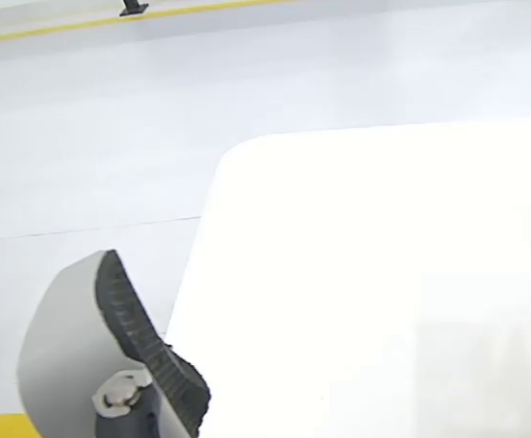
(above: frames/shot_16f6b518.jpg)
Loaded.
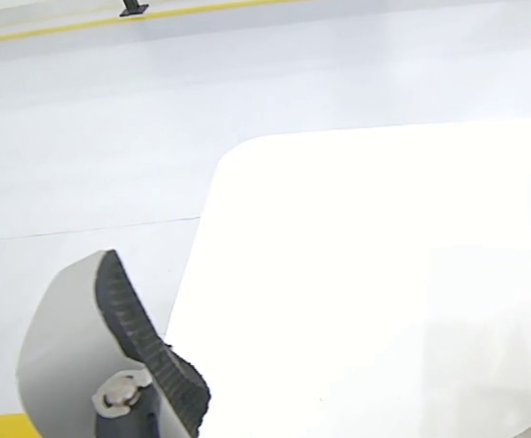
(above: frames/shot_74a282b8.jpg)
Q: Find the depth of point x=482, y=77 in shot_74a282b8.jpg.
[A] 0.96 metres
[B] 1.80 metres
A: B
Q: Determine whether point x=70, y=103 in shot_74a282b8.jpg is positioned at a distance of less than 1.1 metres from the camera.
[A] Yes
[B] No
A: B
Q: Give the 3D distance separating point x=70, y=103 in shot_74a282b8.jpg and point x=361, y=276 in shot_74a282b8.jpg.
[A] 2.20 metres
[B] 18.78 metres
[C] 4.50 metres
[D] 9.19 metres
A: A
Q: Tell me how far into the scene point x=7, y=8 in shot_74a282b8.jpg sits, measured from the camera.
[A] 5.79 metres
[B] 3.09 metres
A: B
